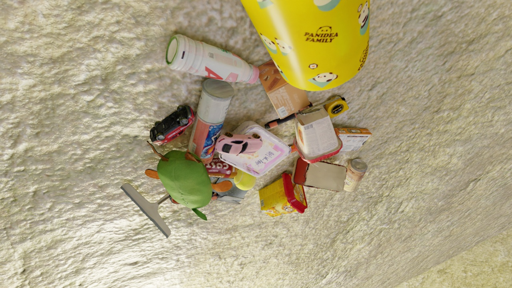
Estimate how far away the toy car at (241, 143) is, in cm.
88.1
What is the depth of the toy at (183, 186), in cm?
87.7
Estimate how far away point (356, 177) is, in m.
1.201
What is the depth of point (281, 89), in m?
0.786
